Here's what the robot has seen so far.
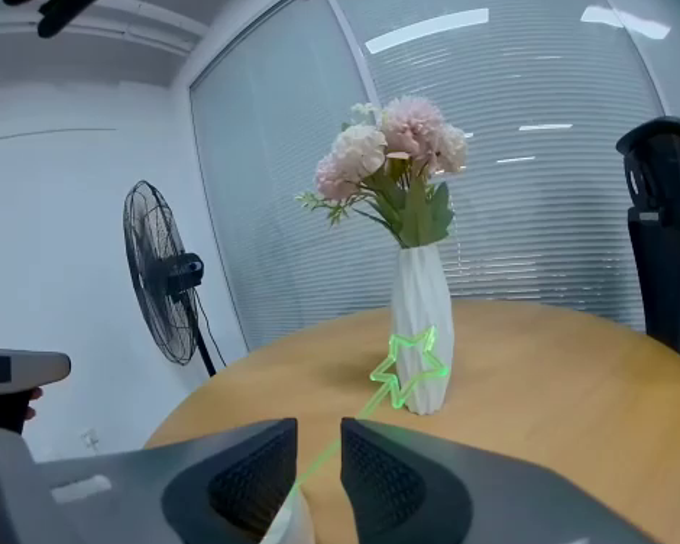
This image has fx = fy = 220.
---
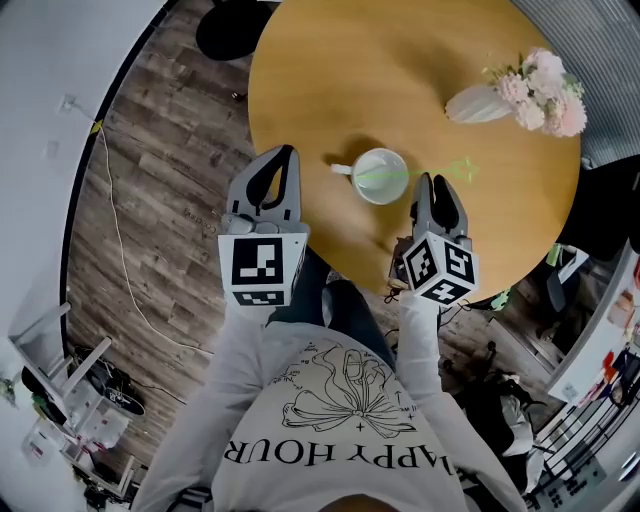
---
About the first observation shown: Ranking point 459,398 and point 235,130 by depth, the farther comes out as point 235,130.
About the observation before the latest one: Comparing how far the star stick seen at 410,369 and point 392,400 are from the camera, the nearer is the star stick seen at 410,369.
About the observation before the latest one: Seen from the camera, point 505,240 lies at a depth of sixty-five centimetres.
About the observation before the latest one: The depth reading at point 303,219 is ninety-nine centimetres.
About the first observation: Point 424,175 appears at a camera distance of nineteen centimetres.
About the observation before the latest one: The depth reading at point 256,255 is one hundred sixteen centimetres.
